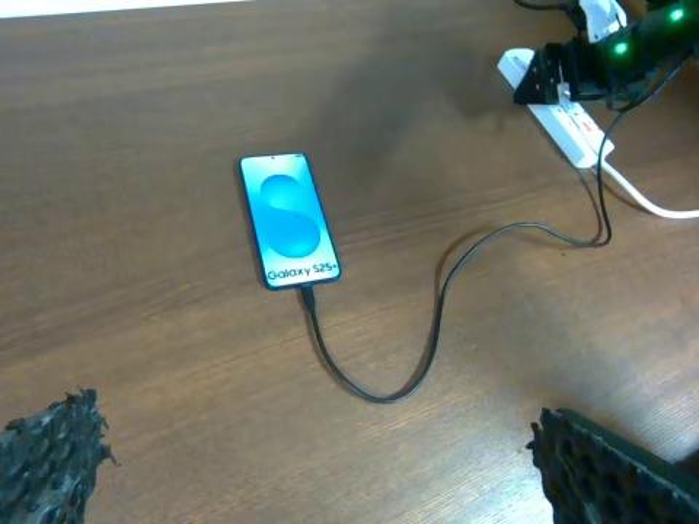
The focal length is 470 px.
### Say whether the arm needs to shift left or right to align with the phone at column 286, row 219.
left

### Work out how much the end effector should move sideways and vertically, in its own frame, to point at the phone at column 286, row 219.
41 mm to the left and 100 mm down

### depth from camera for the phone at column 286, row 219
483 mm

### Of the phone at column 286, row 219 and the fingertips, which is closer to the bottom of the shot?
the fingertips

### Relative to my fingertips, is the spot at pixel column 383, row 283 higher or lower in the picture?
higher

